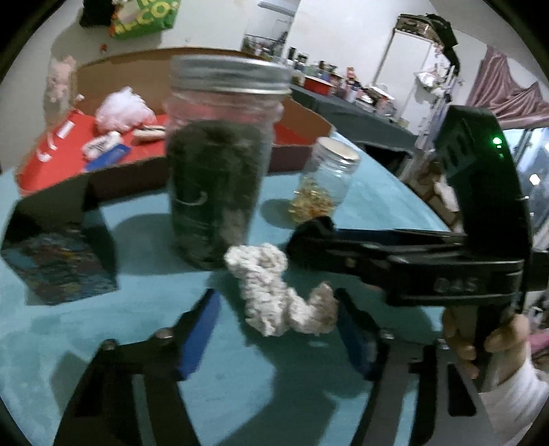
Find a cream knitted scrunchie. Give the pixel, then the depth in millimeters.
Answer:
(278, 295), 118 millimeters

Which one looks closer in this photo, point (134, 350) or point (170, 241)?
point (134, 350)

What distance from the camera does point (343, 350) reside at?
12.1 cm

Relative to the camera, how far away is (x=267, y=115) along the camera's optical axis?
0.248ft

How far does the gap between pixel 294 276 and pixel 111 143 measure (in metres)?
0.27

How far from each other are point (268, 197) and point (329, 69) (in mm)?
1456

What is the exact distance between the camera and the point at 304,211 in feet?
0.60

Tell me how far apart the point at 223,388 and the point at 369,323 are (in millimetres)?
82

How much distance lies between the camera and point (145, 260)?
0.419 ft

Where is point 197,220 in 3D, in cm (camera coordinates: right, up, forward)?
(-4.0, 0.9, 10.4)

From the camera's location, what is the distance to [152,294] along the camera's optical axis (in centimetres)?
11.4

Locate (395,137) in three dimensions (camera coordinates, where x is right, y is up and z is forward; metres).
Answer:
(0.793, 0.666, 1.112)

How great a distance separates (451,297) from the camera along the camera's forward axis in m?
0.06

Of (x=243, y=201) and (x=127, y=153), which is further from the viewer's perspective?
(x=127, y=153)

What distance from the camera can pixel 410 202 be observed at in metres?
0.31

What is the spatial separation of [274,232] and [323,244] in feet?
0.21

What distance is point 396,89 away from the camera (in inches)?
49.34

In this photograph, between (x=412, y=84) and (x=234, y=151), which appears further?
(x=412, y=84)
